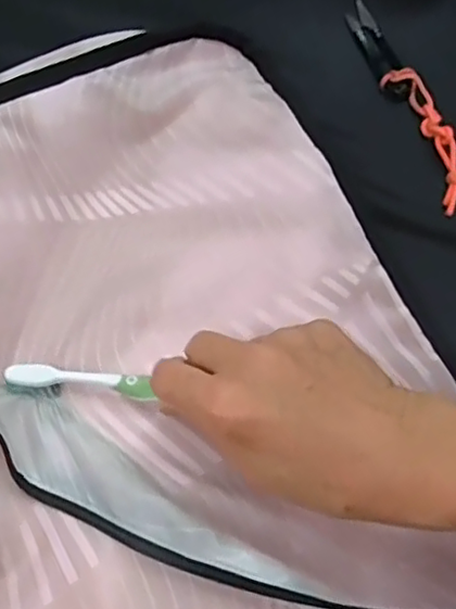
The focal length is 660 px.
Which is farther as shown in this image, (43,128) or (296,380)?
(43,128)

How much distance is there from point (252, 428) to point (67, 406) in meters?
0.14

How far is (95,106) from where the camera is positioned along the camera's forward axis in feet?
1.29

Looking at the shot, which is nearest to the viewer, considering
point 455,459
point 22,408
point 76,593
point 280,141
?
point 455,459

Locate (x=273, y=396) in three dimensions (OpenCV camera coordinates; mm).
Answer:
(18, 38, 276)

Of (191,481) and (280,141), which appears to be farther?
(280,141)

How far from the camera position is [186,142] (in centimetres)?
40.5

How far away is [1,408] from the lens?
0.36 metres

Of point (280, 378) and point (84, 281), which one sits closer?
point (280, 378)

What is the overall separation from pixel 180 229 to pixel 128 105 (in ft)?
0.28

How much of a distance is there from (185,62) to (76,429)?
23.6cm

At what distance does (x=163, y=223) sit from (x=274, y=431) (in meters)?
0.17

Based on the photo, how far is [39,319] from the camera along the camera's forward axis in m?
0.38

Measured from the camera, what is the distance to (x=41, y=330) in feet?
1.24

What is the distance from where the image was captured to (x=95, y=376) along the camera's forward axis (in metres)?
0.35

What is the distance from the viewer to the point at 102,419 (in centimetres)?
35.8

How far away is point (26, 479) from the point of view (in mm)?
349

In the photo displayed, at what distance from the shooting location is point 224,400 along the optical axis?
0.904 feet

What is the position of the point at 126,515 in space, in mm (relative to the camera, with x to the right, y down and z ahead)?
(-50, 103, 326)

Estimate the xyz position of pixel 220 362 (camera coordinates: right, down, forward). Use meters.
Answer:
(-0.003, 0.026, 0.304)

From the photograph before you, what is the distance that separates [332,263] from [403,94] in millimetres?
181

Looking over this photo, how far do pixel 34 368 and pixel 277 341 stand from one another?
0.15 meters

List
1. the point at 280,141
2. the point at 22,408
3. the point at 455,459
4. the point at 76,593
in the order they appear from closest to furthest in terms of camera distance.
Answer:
the point at 455,459
the point at 76,593
the point at 22,408
the point at 280,141
